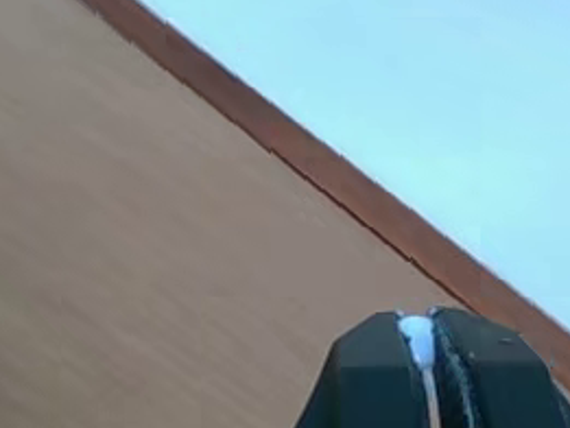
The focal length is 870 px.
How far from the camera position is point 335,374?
0.08m

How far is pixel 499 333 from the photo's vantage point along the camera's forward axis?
0.280 ft

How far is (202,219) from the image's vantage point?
0.26m

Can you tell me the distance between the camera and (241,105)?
29.5 centimetres

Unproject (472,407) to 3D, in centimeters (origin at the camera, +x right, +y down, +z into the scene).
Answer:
(1.7, 1.7, 7.5)

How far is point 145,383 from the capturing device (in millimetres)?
213

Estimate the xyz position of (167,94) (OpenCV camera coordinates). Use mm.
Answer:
(-39, -39, 291)

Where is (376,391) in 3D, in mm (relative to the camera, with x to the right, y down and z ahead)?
(8, 16, 75)

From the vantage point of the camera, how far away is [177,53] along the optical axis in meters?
0.31

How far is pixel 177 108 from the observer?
28.8 centimetres

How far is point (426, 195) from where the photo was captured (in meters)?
0.30

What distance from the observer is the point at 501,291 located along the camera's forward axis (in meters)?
0.26
